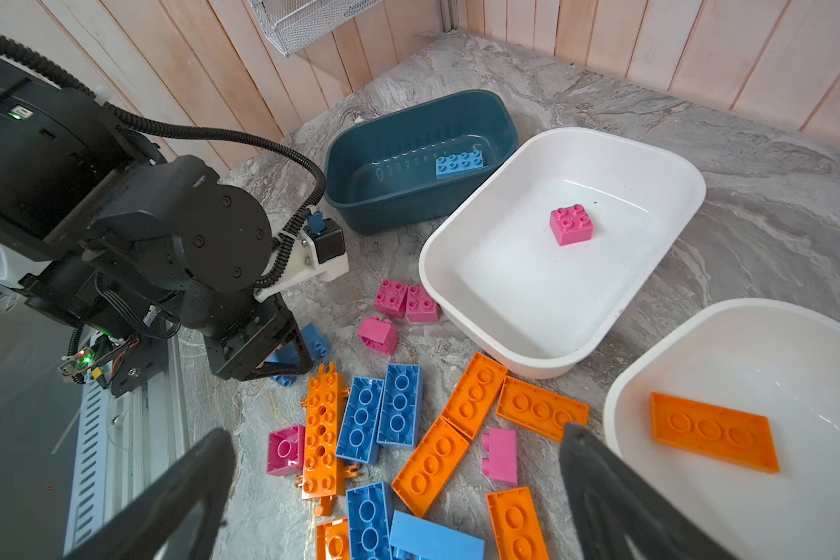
Input: If every pixel's x is replaced by the image width minus x, which side of the orange brick located at (517, 531) does the orange lego located at (723, 434) land on, left or right?
Output: Left
Input: If the gripper ignored the item closer to the image's bottom edge, which of the orange brick located at (517, 531) or the orange lego located at (723, 434) would it pick?
Output: The orange lego
Input: In standard image coordinates, is the x value of the orange lego located at (723, 434) greater than half the image width?
Output: Yes
